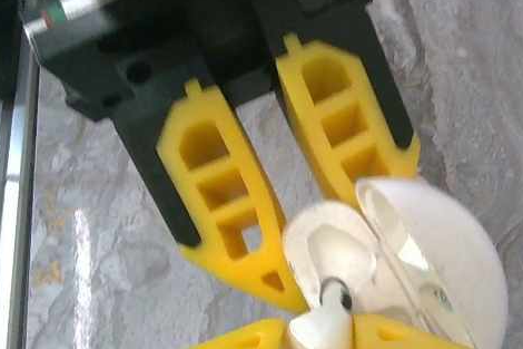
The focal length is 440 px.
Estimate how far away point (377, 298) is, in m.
0.10
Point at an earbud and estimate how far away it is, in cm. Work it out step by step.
Position in the image: (319, 336)
Endpoints: (287, 336), (352, 336)
Span in pixels = 352 - 287 = 65 px
Real span ≈ 1.2 cm
Depth = focal length * real span / span in pixels = 440 * 1.2 / 65 = 8.1 cm
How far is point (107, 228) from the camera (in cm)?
29.7
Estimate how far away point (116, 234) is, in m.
0.30
